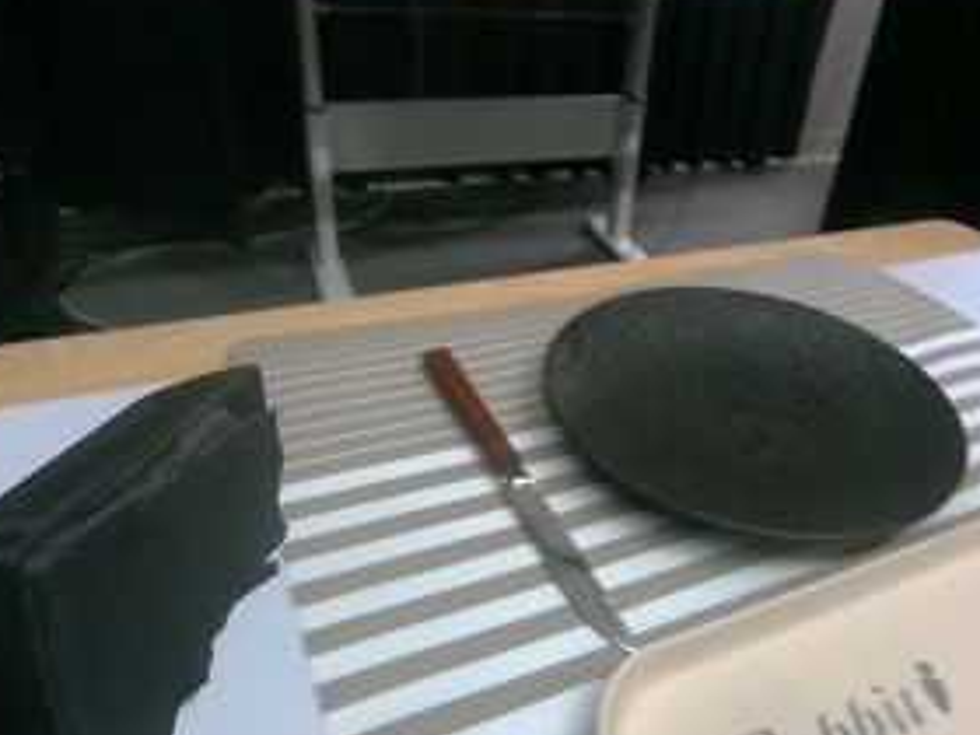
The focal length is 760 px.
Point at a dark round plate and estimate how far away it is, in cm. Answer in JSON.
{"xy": [754, 414], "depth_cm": 38.8}
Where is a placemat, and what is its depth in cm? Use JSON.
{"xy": [460, 666], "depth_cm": 26.0}
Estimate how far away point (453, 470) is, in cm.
34.2
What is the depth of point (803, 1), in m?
2.543
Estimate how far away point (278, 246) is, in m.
1.913
